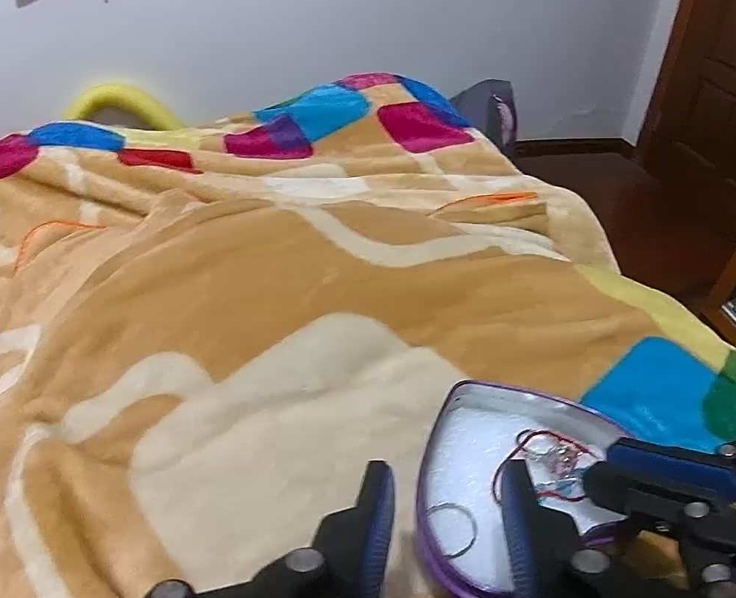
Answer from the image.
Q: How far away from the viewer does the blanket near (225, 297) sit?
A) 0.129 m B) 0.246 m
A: B
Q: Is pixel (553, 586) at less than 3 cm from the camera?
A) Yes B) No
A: B
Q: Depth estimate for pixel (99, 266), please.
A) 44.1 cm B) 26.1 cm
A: B
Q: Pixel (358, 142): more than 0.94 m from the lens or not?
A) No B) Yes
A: A
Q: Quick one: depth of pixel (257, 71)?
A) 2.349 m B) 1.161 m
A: B
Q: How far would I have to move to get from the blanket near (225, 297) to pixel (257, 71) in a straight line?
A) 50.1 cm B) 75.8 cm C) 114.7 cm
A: C
